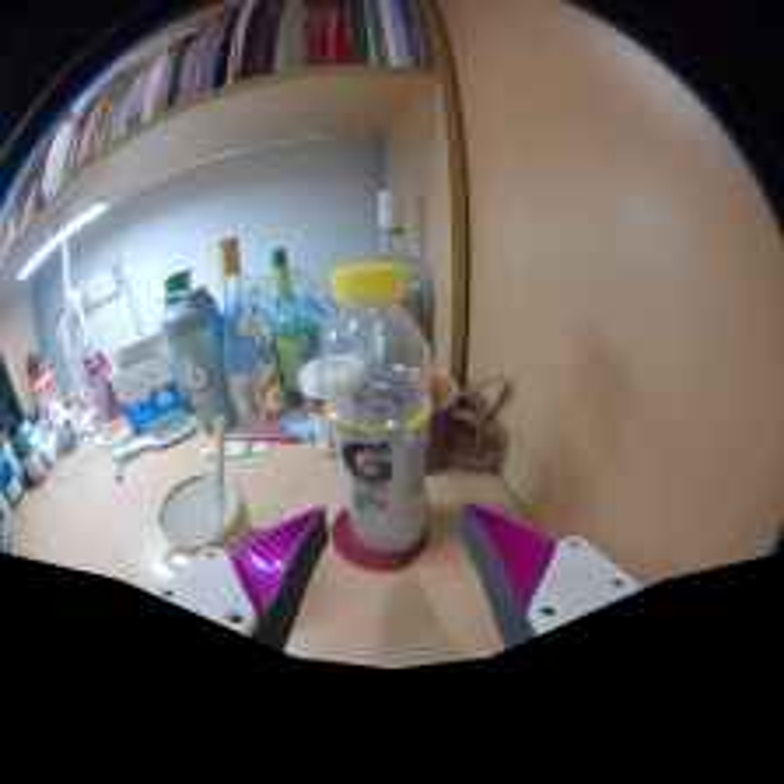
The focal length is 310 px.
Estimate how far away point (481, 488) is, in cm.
33.2
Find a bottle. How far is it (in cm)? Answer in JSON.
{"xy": [379, 421], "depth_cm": 17.3}
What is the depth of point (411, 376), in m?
0.168
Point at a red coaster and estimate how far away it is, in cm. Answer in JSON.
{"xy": [379, 561], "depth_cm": 25.1}
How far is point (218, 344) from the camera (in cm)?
38.2
